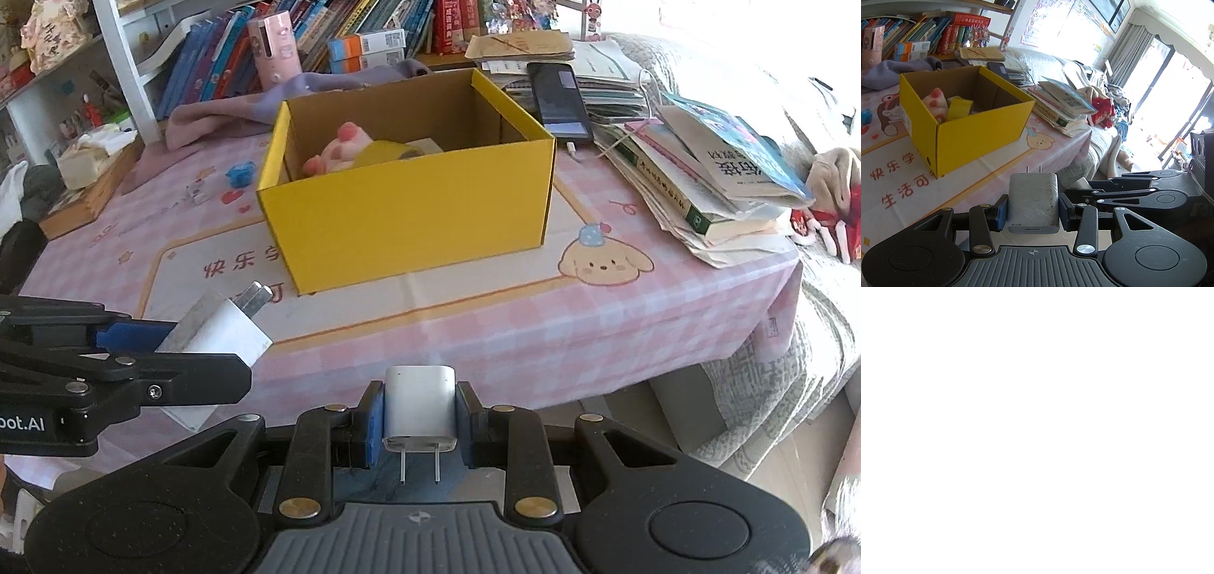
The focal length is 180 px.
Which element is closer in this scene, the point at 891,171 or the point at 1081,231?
the point at 1081,231

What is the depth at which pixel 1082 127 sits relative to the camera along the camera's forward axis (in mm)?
694

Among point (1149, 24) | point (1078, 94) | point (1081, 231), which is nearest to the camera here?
point (1081, 231)

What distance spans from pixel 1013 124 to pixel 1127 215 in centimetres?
33.0

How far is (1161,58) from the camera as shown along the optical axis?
2756mm

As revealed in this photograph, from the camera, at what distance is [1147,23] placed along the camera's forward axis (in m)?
2.486

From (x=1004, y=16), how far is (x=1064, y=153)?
101.0 cm

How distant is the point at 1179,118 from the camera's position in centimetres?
292.0

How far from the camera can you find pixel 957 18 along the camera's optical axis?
610 mm

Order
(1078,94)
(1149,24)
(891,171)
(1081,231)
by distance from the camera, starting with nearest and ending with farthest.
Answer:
(1081,231) → (891,171) → (1078,94) → (1149,24)

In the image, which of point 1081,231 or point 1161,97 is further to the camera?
point 1161,97

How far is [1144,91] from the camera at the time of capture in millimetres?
3229

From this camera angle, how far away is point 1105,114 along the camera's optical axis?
1679 mm

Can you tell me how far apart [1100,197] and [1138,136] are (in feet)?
12.390

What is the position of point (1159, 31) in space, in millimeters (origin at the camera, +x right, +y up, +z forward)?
(2484, 2355, 2414)

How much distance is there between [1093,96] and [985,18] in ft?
4.317

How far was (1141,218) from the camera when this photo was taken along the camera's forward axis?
0.075m

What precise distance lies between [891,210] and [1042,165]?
13.56 inches

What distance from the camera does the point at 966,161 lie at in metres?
0.326

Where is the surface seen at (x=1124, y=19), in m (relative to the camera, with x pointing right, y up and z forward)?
(1.648, 2.387, 2.443)

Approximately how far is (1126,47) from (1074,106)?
3428 millimetres

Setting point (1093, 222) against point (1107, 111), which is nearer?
point (1093, 222)

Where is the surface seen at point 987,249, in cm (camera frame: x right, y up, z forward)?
(-2.0, -4.1, 5.8)
